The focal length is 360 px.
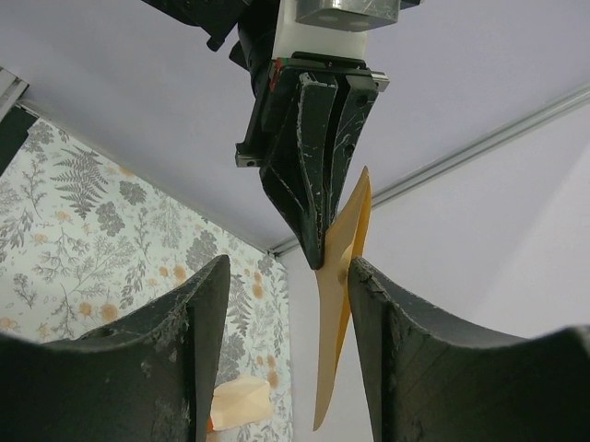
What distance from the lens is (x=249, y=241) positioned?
3.309 ft

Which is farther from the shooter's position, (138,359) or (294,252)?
(294,252)

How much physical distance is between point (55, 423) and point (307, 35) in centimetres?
21.5

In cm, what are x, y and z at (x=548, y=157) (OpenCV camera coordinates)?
(52.9, -13.3, 74.0)

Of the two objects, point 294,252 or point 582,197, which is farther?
point 294,252

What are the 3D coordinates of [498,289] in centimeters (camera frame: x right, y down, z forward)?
(39.2, 12.9, 68.5)

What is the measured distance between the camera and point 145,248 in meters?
0.715

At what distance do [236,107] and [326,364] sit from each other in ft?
2.065

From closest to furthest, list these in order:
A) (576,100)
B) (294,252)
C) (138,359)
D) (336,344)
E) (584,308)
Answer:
(138,359) < (336,344) < (584,308) < (576,100) < (294,252)

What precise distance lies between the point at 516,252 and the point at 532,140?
0.268 meters

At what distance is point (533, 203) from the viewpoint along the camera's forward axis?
0.719m

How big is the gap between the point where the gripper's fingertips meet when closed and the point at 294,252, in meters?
0.948

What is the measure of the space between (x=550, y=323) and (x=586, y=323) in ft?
0.157

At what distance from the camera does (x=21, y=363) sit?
1.56 inches

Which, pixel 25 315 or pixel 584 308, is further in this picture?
pixel 584 308

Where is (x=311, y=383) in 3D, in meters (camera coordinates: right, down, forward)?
(0.042, 0.383, 0.854)

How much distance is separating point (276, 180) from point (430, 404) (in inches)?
8.31

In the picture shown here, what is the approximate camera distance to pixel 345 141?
0.752ft

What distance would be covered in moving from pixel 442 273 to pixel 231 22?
679 mm

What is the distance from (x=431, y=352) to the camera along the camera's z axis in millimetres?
63

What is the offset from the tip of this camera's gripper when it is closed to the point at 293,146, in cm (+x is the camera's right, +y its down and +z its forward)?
(0.2, -6.8, 9.3)

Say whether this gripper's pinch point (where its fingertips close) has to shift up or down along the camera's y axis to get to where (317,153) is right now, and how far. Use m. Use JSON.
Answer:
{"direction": "up", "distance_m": 0.060}

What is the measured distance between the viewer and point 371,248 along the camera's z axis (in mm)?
913

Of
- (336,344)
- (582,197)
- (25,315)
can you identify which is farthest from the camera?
(582,197)

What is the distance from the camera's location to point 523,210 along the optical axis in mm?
725

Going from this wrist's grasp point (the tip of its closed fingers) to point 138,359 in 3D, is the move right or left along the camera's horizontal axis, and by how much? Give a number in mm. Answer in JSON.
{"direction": "left", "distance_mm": 25}

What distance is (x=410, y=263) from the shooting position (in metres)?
0.828
